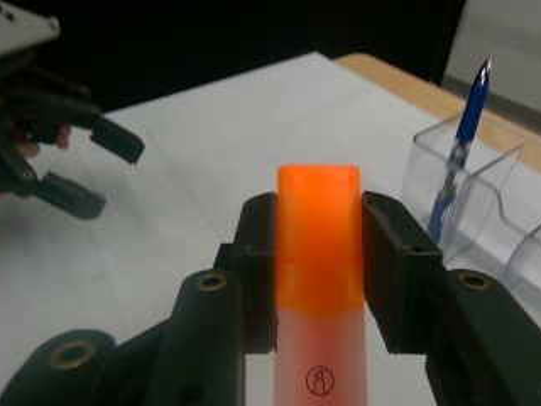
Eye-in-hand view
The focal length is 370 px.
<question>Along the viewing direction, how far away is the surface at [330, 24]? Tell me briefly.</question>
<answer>The depth is 140.8 cm.</answer>
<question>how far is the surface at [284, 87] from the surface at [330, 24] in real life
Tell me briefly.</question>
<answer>The distance is about 107.2 cm.</answer>
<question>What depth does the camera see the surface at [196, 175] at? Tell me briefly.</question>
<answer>It's about 37.4 cm away.</answer>
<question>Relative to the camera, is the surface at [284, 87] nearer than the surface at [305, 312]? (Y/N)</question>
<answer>N.</answer>
